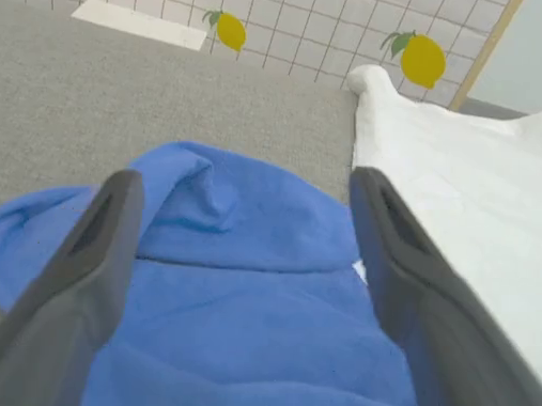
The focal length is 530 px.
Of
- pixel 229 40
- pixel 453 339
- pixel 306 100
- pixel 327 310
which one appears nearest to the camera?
pixel 453 339

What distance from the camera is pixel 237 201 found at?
0.240m

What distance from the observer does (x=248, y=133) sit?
31.2cm

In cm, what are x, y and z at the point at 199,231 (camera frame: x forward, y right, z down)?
(23.2, -3.2, 1.2)

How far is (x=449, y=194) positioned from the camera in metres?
0.330

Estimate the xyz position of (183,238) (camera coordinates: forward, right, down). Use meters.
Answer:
(0.228, -0.038, 0.015)

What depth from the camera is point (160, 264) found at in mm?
219

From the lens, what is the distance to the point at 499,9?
2.713 feet

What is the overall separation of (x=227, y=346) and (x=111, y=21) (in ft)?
2.476

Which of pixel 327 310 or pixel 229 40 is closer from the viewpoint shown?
pixel 327 310

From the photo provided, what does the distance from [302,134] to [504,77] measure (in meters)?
0.931

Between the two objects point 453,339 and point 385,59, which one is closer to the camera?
point 453,339

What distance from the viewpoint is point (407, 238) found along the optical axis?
0.300 ft

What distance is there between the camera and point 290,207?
0.795ft

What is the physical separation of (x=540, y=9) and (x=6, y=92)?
1.034m

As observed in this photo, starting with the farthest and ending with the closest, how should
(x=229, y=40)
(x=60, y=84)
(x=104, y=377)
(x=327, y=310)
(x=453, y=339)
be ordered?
(x=229, y=40) > (x=60, y=84) > (x=327, y=310) > (x=104, y=377) > (x=453, y=339)

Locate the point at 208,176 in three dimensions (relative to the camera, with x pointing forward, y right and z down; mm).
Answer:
(229, -27, -12)

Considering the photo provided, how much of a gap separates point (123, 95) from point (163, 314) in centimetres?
15.9

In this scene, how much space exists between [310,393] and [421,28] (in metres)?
0.798

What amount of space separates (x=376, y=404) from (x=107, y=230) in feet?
0.416

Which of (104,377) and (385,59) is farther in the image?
(385,59)

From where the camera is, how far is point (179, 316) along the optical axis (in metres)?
0.203

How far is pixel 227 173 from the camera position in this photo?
9.36 inches
